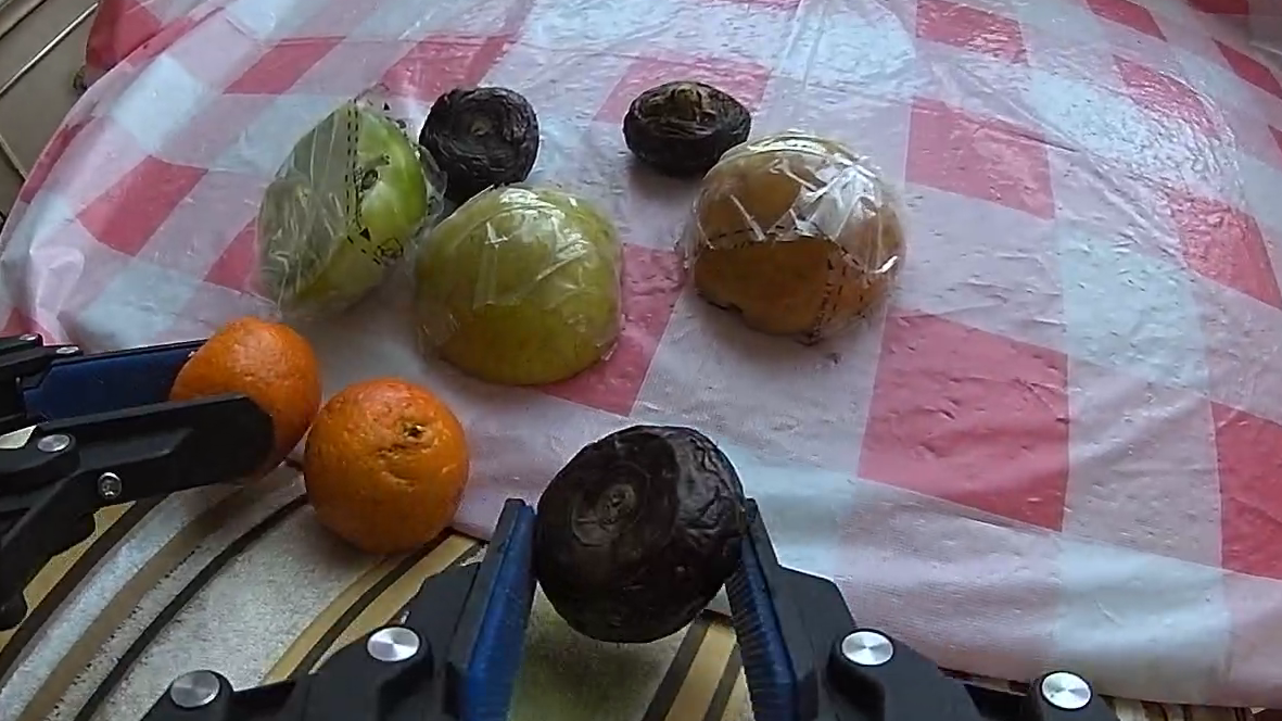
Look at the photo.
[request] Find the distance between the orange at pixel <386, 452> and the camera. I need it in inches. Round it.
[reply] Approximately 5 inches
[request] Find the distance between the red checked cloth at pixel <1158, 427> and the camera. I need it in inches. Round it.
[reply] Approximately 6 inches
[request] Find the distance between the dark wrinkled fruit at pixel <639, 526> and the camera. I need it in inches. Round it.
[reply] Approximately 4 inches
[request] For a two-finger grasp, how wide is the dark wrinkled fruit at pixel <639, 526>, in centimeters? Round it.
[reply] Approximately 3 centimeters
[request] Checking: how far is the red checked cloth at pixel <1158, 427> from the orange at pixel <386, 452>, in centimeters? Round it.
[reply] Approximately 20 centimeters
